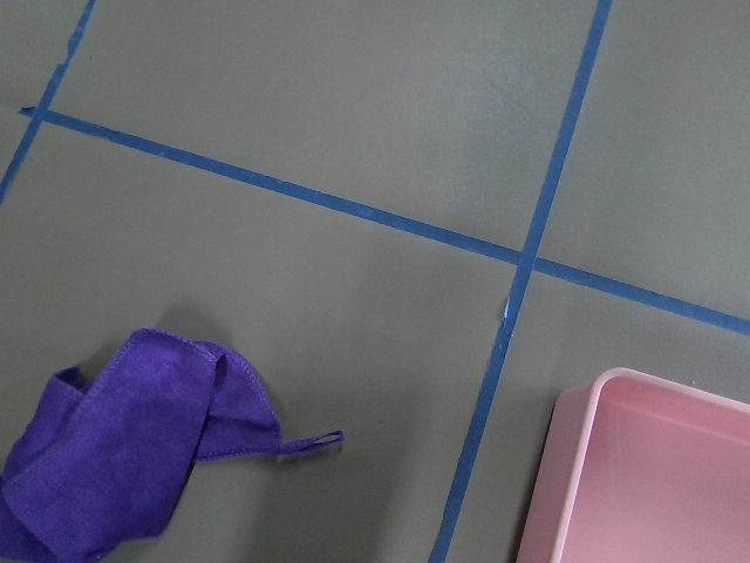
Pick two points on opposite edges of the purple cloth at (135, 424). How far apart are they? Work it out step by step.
Actual size ~ 10.3 cm
Edge pixels: (106, 367), (176, 502)
Size in pixels = sqrt((176 - 106)**2 + (502 - 367)**2) = 152 px
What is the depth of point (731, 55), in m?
0.410
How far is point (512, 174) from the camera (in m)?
0.403
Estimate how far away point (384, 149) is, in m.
0.414
